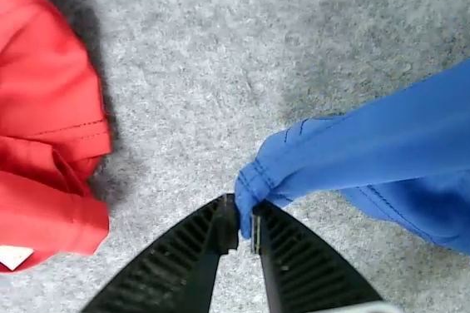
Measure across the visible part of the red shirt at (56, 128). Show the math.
Actual span ~ 11.9 cm
Edge pixels: (56, 8), (56, 253)
Span in pixels = 253 - 8 = 245 px
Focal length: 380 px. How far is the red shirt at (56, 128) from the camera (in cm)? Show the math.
Distance from the camera = focal length * actual span / span in pixels = 380 * 11.9 / 245 = 18.5 cm
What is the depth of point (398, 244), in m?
0.23
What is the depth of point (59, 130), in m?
0.18
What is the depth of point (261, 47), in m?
0.18
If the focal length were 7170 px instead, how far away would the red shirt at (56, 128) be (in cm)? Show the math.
Distance from the camera = focal length * actual span / span in pixels = 7170 * 11.9 / 245 = 348.3 cm
